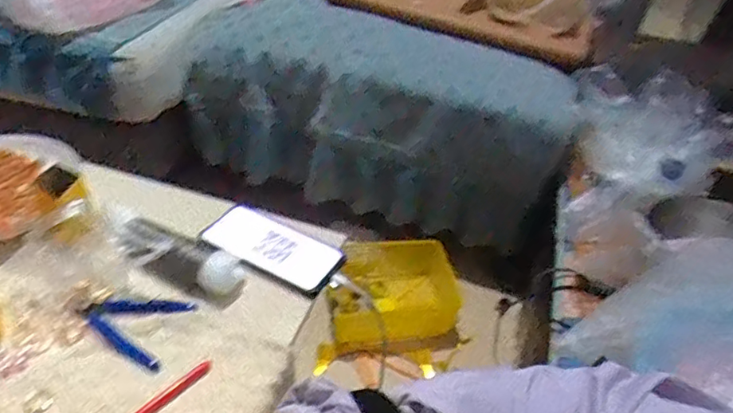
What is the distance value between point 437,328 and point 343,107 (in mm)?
498

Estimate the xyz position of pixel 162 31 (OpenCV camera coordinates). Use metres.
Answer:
(-0.434, -0.373, 1.226)

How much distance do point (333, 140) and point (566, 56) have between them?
1.587 feet

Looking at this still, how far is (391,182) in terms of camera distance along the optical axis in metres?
1.25

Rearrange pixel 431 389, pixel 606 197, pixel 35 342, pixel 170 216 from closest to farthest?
pixel 431 389 → pixel 35 342 → pixel 170 216 → pixel 606 197

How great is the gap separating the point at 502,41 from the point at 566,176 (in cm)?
32.6

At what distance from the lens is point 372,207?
1.30 meters

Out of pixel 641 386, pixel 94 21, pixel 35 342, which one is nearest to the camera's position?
pixel 641 386

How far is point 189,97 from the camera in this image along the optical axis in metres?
1.30

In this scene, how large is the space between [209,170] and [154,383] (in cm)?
91.1

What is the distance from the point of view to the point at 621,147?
108.1 cm

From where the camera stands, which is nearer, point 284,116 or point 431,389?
point 431,389

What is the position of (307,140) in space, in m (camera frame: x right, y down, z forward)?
(-0.125, -0.138, 1.211)

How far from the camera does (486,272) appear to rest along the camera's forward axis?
1362mm

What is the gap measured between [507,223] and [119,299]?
2.580 ft

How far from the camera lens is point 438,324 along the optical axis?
120.3cm

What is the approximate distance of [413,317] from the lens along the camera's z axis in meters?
1.21

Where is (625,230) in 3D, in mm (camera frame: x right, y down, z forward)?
(381, 35, 845)

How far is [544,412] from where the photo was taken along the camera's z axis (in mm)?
327

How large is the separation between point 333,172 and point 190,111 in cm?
36.9

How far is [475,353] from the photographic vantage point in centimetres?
117.3

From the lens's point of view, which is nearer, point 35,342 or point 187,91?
point 35,342

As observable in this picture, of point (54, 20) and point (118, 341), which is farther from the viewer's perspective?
point (54, 20)
